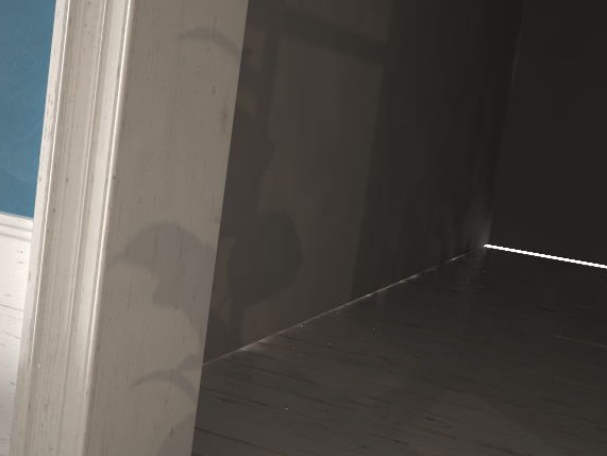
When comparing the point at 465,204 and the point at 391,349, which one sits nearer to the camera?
the point at 391,349

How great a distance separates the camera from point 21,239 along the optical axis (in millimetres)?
1636

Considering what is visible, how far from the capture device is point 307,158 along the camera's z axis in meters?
3.54

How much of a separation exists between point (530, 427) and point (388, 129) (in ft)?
6.28

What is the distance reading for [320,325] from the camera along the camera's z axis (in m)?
3.79

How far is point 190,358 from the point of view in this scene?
1910 mm

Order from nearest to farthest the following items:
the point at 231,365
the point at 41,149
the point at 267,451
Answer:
the point at 41,149
the point at 267,451
the point at 231,365

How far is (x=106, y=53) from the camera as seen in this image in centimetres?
152

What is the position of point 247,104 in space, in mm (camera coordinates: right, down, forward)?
(-179, -392, 2973)

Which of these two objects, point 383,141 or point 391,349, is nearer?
point 391,349

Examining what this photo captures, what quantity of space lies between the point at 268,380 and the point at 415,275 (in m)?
2.56

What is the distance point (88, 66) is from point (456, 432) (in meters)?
1.65

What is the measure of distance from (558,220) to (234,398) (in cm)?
494

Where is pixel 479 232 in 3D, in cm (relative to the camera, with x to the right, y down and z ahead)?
(128, 3, 698)

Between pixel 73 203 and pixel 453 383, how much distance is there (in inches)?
77.6

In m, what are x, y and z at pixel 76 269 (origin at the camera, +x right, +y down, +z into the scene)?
(-0.38, 0.07, 1.56)

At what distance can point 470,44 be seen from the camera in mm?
5685

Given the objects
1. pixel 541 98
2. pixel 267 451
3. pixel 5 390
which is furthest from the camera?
pixel 541 98

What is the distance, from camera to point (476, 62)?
19.5ft

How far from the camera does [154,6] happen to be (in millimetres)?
1553

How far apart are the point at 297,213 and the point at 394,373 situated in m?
0.71

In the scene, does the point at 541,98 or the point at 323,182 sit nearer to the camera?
the point at 323,182

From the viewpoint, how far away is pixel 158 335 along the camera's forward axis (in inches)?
69.5
